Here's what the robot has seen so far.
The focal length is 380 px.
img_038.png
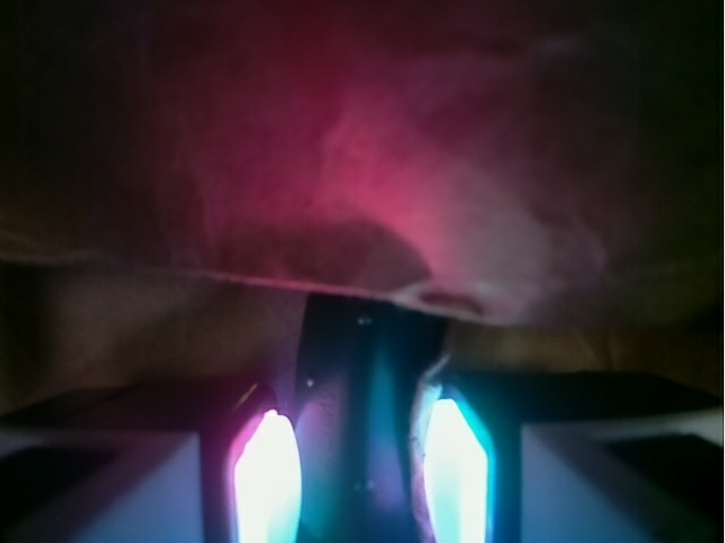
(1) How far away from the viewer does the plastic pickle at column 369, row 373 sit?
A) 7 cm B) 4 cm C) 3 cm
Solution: A
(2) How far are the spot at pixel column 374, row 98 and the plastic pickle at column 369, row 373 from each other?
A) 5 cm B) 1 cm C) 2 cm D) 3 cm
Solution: A
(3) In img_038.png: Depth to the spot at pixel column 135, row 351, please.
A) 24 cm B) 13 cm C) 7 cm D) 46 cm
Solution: C
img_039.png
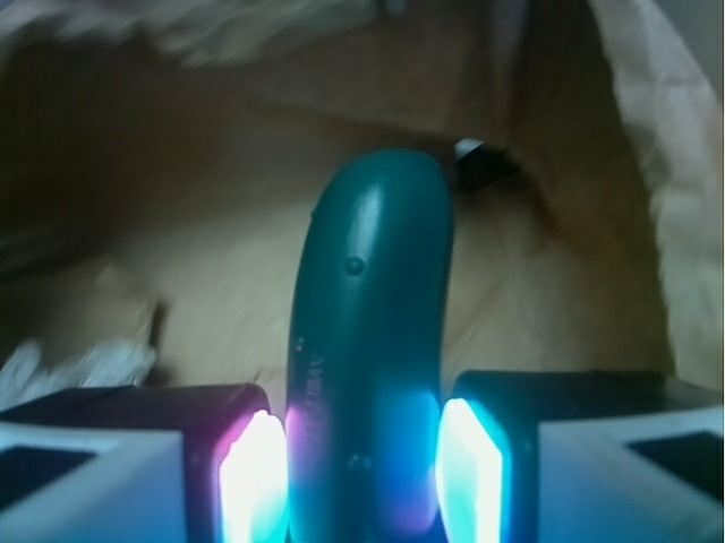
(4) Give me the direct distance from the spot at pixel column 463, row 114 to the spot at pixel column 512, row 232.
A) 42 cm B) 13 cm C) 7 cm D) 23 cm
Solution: C
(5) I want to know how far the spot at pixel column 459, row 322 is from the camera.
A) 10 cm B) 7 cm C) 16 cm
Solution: C
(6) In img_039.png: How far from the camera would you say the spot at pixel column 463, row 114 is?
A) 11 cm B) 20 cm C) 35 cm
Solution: A
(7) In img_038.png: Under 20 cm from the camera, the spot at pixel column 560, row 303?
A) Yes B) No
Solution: A
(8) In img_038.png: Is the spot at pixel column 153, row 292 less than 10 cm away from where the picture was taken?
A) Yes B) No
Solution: A
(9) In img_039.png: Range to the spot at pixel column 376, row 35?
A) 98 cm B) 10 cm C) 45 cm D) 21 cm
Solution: B
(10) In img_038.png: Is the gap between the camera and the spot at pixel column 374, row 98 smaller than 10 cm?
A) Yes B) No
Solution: A
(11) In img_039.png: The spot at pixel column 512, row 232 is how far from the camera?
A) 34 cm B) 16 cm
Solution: B
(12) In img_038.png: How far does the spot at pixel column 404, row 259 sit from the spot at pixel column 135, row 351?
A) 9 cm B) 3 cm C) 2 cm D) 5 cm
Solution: D
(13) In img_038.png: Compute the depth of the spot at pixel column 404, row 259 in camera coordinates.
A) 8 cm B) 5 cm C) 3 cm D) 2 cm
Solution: A
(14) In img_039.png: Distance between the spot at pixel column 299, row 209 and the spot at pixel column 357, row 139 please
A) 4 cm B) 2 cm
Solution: A
